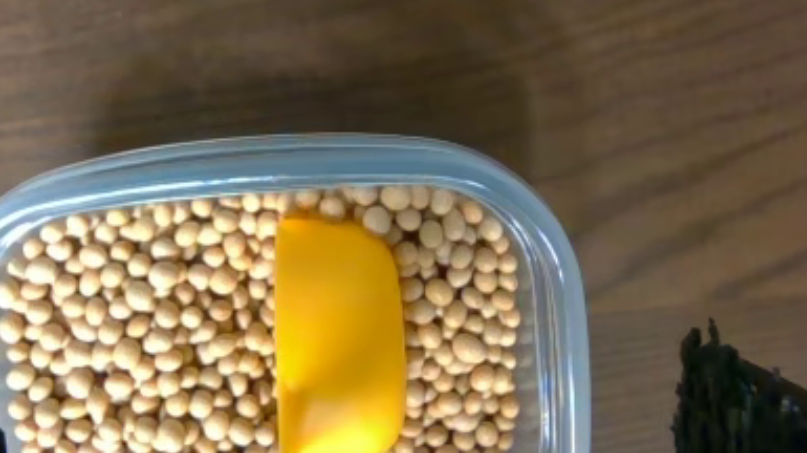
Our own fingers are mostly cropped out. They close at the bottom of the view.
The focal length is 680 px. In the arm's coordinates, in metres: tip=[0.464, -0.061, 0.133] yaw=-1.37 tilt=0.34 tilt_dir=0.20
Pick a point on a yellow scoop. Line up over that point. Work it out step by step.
Yellow scoop: pixel (338, 338)
Where the gripper would land: (317, 300)
Offset right in the image ≈ 0.005 m
Offset up in the image ≈ -0.009 m
Image right, in the arm's axes = (cos(yaw), sin(yaw)) = (cos(-1.37), sin(-1.37)) = (0.199, -0.980)
Image up, in the arm's axes = (-sin(yaw), cos(yaw)) = (0.980, 0.199)
Move = offset right × image right + offset up × image up = 0.005 × (0.199, -0.980) + (-0.009) × (0.980, 0.199) = (-0.008, -0.007) m
Target = tip + move = (0.464, -0.061) + (-0.008, -0.007) = (0.456, -0.068) m
Distance to move = √((-0.008)² + (-0.007)²) = 0.011 m
Already lined up (within 0.02 m)? 0.011 < 0.02, so yes
